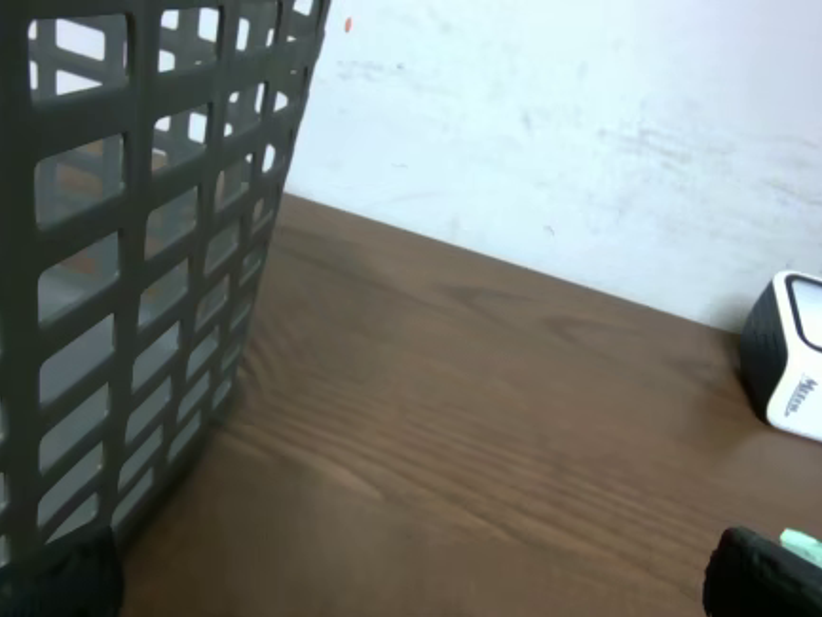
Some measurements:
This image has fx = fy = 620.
the grey basket located at 46,141 left or right of hand = left
Wrist image vertical direction from the gripper axis for the grey basket located at 46,141 = up
the grey basket located at 46,141 depth (cm) = 10.7
